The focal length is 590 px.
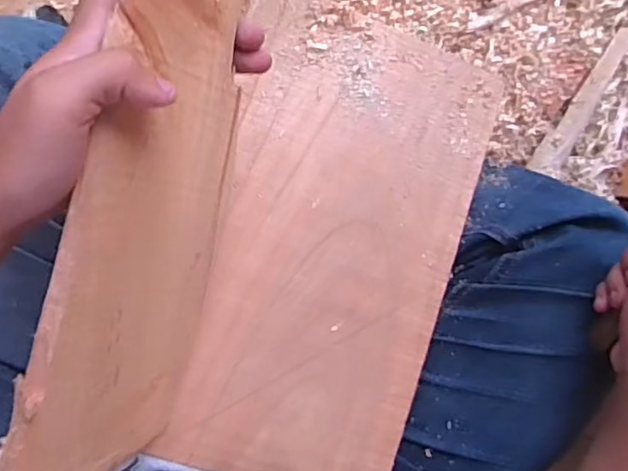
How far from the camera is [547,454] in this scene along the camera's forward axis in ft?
1.475

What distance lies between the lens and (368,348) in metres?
0.411

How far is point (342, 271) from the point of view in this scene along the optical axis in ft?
1.338

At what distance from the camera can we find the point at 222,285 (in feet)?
1.265

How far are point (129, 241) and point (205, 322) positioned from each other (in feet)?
0.393

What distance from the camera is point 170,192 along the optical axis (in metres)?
0.291

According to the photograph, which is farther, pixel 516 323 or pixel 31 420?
pixel 516 323

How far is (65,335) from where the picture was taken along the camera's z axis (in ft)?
0.849

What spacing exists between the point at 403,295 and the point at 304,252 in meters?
0.079

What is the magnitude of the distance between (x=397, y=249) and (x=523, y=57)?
0.951 ft

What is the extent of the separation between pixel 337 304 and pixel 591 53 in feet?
1.300

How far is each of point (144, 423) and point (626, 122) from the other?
0.536 m

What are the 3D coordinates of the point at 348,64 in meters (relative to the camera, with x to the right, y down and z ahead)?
(0.024, -0.120, 0.413)

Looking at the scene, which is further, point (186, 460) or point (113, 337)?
point (186, 460)

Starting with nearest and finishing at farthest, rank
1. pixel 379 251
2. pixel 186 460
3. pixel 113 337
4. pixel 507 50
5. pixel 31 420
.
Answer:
pixel 31 420, pixel 113 337, pixel 186 460, pixel 379 251, pixel 507 50

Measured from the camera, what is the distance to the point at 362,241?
1.352 feet

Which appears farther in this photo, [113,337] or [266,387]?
[266,387]

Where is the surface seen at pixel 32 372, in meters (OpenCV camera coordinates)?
(-0.123, 0.060, 0.255)

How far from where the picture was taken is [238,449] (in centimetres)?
38.5

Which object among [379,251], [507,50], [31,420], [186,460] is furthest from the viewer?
[507,50]

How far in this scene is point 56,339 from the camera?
25.5cm

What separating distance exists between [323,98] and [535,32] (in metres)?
0.297

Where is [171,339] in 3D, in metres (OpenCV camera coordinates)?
(-0.082, 0.060, 0.336)
